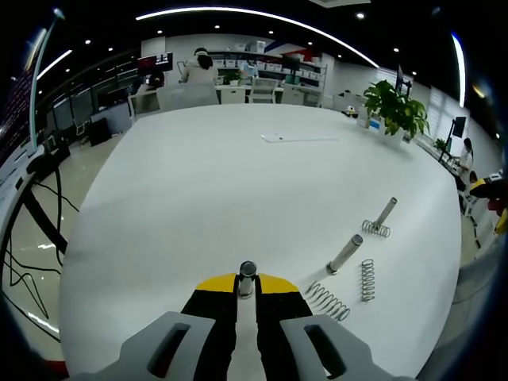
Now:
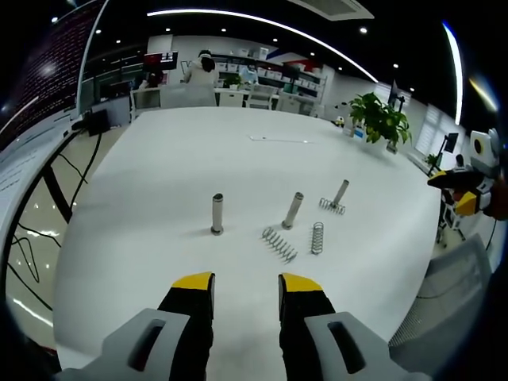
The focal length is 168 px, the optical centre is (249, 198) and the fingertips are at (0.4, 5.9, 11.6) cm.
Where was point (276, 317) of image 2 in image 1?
out of view
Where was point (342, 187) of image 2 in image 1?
[388, 207]
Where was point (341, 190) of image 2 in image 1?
[386, 211]
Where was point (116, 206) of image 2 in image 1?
[108, 254]
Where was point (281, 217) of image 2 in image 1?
[323, 257]
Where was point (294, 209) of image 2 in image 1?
[346, 253]
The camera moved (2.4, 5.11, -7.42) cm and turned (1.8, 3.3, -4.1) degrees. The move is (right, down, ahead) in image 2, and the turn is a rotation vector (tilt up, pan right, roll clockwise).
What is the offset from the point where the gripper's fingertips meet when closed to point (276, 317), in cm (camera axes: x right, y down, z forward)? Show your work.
Same point in image 1: out of view, so can't triangulate
Depth by eye ~ 13.8 cm
Right of the camera ~ 2.7 cm
Down from the camera ~ 12.1 cm
Offset = (right, down, depth) - fingertips = (2.7, 12.1, 13.8) - (0.4, 5.9, 11.6) = (2.3, 6.2, 2.2) cm
Is that point where the fingertips would close? no
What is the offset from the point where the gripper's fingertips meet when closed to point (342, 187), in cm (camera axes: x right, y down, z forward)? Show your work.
Same point in image 1: (388, 207)
Lens distortion: too large to triangulate
Depth by eye ~ 26.6 cm
Right of the camera ~ 16.5 cm
Down from the camera ~ -1.8 cm
Offset = (right, down, depth) - fingertips = (16.5, -1.8, 26.6) - (0.4, 5.9, 11.6) = (16.1, -7.7, 15.0) cm
Is that point where the fingertips would close? no
